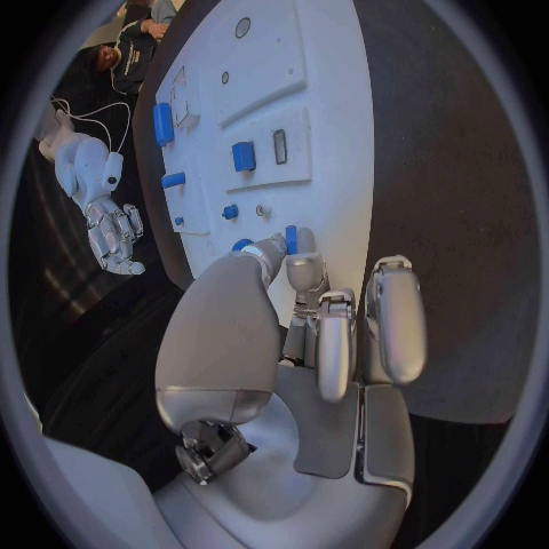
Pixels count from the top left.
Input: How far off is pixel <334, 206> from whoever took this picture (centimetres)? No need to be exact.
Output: 14 cm.
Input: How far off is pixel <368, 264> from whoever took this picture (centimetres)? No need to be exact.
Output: 14 cm.
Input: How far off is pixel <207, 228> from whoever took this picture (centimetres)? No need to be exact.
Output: 25 cm.
